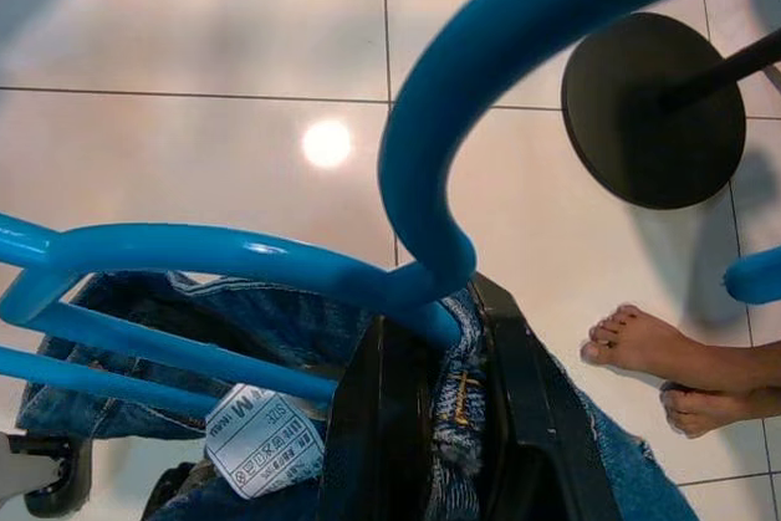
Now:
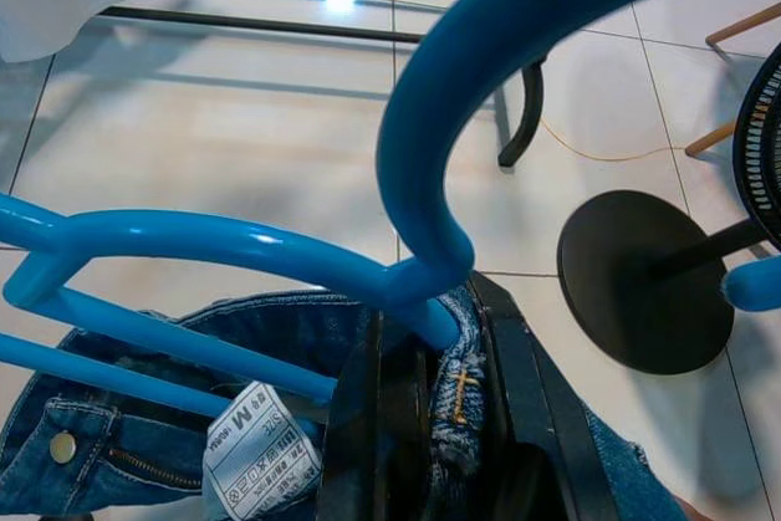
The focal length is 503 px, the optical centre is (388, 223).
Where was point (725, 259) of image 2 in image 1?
[741, 83]
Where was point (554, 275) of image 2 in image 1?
[557, 109]
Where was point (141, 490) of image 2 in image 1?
moved
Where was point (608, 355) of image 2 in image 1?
[609, 190]
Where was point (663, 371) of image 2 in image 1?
[663, 205]
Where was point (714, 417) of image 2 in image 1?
[709, 249]
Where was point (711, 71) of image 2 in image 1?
out of view
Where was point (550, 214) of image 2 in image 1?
hidden
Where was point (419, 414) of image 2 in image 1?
on the gripper
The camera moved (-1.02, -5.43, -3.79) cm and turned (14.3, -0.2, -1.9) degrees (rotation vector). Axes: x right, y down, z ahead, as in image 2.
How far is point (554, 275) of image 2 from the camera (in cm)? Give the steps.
In image 1: (557, 109)
Lens distortion: small
Without the rotation = (557, 109) rotated by (-14.3, 0.2, 1.9) degrees = (557, 242)
Parallax in y = 242 - 275 = -33 px
Pixels from centre = 242 - 223 = 19 px
Depth = (focal length × move down - pixels from centre × move ahead) / parallax = (503 × (-5.43) - 19 × (-3.79)) / (-33) = (-2731.29 - (-72.01)) / (-33) = -2659.28 / (-33) = 80.6 cm
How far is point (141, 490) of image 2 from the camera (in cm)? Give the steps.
In image 1: it moved, so can't triangulate
Depth ≈ 23.7 cm
